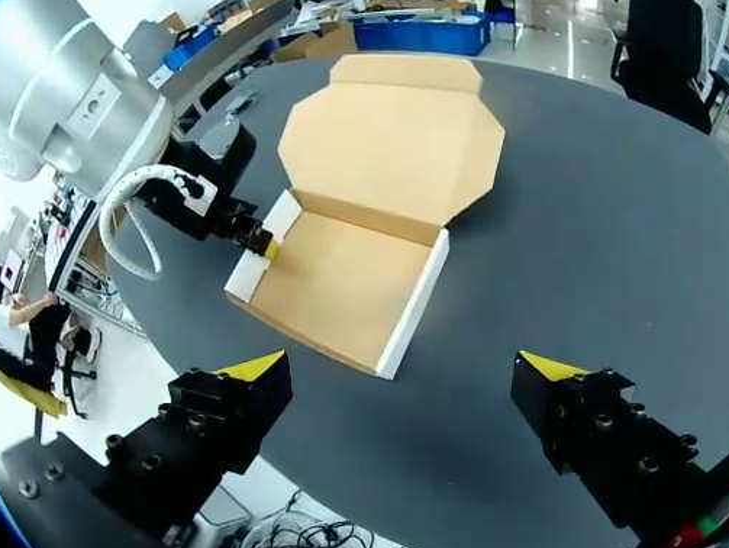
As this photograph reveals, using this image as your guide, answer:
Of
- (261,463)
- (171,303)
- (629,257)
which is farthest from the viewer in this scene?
(261,463)

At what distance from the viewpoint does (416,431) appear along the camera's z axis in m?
0.235

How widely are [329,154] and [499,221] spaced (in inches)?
7.91

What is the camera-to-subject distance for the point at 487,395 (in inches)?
9.06

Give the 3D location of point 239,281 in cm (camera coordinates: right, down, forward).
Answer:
(-14.6, 1.1, 33.6)

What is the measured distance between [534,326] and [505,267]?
0.215 feet

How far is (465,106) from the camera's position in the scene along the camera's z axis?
0.823 feet

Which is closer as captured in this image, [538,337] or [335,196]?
[538,337]

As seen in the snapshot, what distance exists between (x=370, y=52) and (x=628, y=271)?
2.672 meters

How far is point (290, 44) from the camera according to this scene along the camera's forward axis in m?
1.757

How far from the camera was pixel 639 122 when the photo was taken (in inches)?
11.37

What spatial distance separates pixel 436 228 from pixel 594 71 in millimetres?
2358

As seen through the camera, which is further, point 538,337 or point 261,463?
point 261,463

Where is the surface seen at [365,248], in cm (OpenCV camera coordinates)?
(0.1, -2.7, 33.0)

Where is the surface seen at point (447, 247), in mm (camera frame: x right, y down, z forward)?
(79, -26, 286)

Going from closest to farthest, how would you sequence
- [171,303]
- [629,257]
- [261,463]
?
1. [629,257]
2. [171,303]
3. [261,463]

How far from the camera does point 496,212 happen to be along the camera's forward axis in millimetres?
301

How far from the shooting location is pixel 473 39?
159.9 cm

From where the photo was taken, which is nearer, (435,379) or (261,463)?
(435,379)

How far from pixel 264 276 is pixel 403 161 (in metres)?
0.207

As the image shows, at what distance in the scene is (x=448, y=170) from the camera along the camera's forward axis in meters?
0.259

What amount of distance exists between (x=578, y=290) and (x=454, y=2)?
8.780 ft

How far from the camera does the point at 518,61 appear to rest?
5.169 ft
